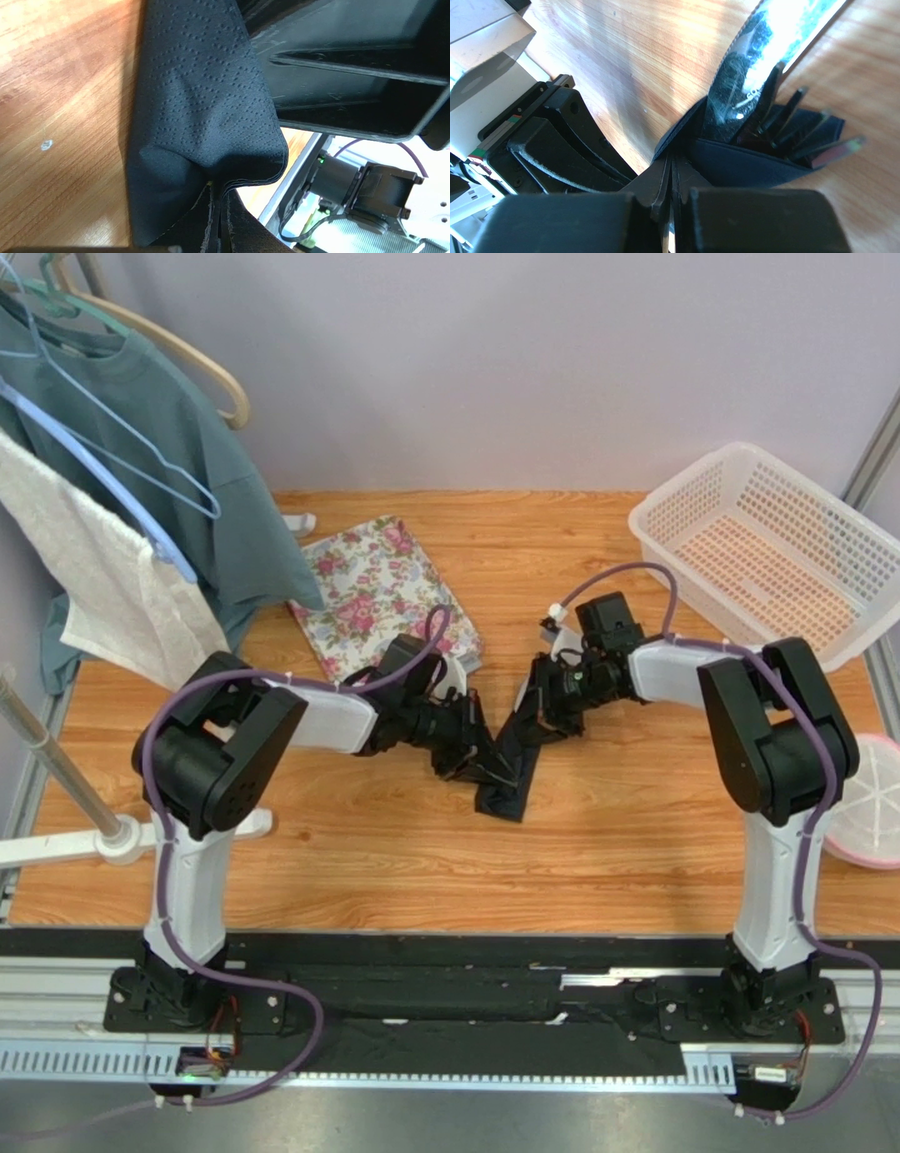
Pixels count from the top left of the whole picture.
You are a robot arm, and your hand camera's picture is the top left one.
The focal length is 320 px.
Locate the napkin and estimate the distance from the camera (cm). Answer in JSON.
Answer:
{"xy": [198, 93], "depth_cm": 9.1}

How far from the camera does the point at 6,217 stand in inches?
2.91

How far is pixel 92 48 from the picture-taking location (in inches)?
3.06

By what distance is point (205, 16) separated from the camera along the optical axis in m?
0.084

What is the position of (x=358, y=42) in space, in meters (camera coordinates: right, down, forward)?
(0.037, -0.023, 0.092)

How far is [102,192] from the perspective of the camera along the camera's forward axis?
4.00 inches

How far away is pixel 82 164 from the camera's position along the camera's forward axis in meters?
0.089

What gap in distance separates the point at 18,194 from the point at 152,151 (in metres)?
0.038

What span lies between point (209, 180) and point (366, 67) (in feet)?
0.214

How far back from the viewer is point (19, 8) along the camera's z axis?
6.1 cm

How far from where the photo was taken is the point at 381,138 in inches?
4.03

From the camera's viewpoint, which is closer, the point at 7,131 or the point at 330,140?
the point at 7,131

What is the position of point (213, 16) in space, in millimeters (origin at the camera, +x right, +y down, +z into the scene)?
(-3, -28, 84)

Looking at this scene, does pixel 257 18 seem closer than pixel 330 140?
Yes

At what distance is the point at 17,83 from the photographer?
6.5cm

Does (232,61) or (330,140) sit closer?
(232,61)

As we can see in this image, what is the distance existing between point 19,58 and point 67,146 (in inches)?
1.04

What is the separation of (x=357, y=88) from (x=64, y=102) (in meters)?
0.086
